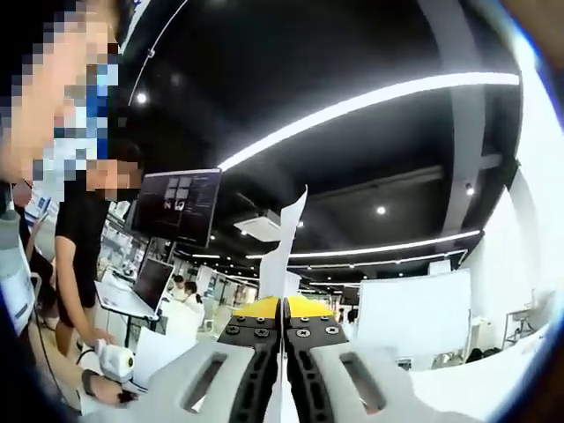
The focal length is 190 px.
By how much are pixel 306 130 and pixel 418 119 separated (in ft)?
4.619

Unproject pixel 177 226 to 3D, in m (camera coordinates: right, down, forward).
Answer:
(-0.482, 0.052, 0.759)

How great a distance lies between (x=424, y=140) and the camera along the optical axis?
1.722 m

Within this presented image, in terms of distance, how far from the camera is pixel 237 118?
2134 mm

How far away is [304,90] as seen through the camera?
5.600 feet

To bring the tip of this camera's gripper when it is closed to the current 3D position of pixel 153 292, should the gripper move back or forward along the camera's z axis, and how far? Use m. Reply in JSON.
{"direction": "forward", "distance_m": 0.502}

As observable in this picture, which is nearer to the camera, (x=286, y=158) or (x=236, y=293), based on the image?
(x=286, y=158)

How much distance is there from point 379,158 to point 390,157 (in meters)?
0.169

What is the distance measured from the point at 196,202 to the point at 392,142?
229.8cm

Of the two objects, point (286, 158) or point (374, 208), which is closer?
point (286, 158)

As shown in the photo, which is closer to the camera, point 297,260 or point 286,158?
point 286,158

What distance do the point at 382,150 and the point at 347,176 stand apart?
69.7 cm

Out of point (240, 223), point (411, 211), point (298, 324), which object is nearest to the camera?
point (298, 324)

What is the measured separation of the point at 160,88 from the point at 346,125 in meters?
2.528

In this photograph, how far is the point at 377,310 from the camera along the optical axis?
105.4 centimetres

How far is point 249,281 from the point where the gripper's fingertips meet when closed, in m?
5.281

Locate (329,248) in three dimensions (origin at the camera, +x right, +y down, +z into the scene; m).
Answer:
(1.179, 0.838, 4.530)

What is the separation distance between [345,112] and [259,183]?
203.9 centimetres

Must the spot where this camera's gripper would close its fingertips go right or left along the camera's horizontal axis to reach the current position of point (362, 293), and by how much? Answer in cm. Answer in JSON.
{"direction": "right", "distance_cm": 57.4}

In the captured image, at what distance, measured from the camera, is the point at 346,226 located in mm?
3643

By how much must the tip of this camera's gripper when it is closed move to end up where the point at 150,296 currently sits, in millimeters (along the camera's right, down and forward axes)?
(-607, 313, 493)

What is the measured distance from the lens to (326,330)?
6.5 cm

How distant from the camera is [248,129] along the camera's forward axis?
2259 mm

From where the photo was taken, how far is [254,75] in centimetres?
161.6

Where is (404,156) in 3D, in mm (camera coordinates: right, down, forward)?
(1654, -795, 2040)

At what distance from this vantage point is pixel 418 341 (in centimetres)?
76.9

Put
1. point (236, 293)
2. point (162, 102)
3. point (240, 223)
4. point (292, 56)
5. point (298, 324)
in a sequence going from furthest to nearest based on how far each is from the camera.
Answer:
point (236, 293) → point (240, 223) → point (162, 102) → point (292, 56) → point (298, 324)
